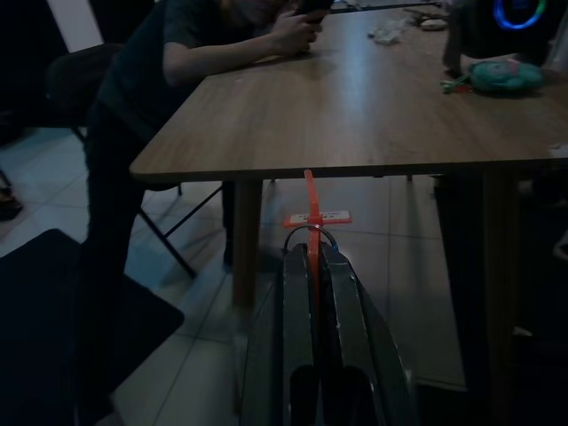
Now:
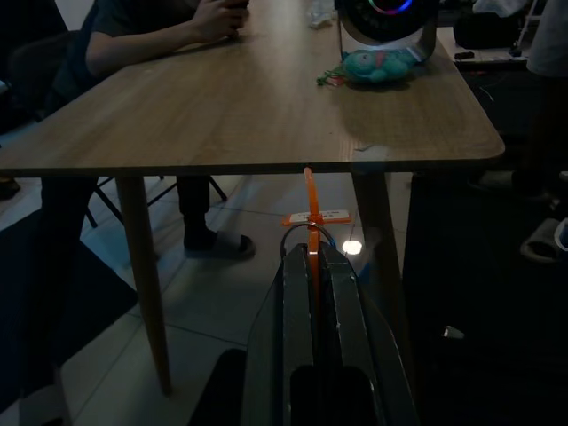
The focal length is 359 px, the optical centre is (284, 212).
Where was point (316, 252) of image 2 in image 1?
on the gripper
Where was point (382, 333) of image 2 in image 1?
on the gripper
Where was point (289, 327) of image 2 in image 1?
on the gripper
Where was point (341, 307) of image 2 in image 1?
on the gripper
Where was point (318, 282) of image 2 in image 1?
on the gripper
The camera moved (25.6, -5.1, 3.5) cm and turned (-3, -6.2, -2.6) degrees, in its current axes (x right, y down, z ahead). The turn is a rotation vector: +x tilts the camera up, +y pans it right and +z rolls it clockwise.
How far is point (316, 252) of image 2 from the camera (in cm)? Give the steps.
Same point in image 1: it moves with the camera, so can't triangulate
Depth ~ 10.3 cm
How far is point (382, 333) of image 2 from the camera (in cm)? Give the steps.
Same point in image 1: it moves with the camera, so can't triangulate
Depth ~ 7.5 cm
